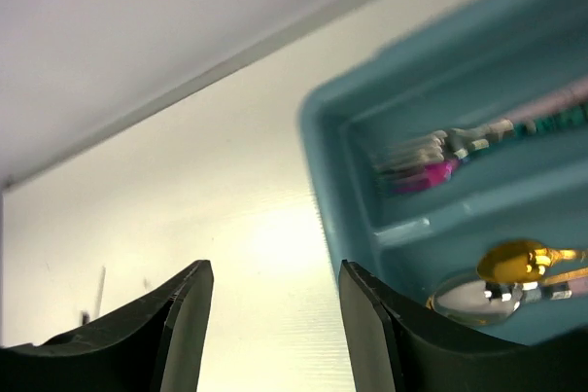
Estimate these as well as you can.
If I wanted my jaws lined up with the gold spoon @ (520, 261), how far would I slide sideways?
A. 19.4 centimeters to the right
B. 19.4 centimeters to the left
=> A. 19.4 centimeters to the right
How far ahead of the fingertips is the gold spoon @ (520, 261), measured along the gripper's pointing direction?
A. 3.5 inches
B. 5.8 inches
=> A. 3.5 inches
